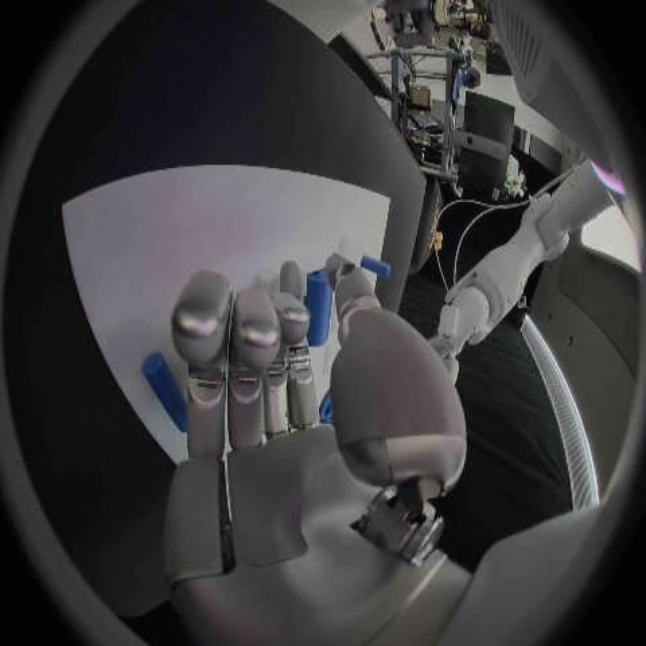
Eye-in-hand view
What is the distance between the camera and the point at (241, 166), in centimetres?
About 9.1 centimetres
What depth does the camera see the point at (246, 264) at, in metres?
About 0.120 metres
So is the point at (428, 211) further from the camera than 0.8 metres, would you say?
Yes
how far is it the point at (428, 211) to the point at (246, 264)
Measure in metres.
About 1.460 metres
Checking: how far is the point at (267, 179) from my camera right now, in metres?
About 0.108 metres
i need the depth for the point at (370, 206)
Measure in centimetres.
About 23.3 centimetres
